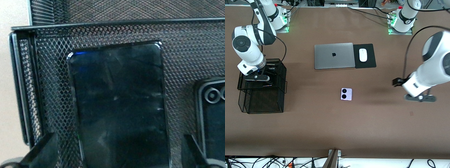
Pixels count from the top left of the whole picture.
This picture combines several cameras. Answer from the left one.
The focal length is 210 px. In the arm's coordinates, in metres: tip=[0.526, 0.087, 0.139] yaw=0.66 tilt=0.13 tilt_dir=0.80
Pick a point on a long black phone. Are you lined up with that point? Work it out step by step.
Long black phone: pixel (120, 114)
Spot straight below the gripper: (120, 133)
Gap right in the picture ≈ 0.000 m
Gap up in the picture ≈ 0.016 m
Picture right, in the arm's axes = (cos(yaw), sin(yaw)) = (cos(0.66), sin(0.66)) = (0.790, 0.613)
Picture up, in the arm's axes = (-sin(yaw), cos(yaw)) = (-0.613, 0.790)
Move = gap right × picture right + gap up × picture up = 0.000 × (0.790, 0.613) + 0.016 × (-0.613, 0.790) = (-0.010, 0.013) m
New position = tip + move = (0.526, 0.087) + (-0.010, 0.013) = (0.516, 0.100) m
Distance to move = √((-0.010)² + 0.013²) = 0.016 m
Lined up (within 0.02 m)? 0.016 < 0.02, so yes
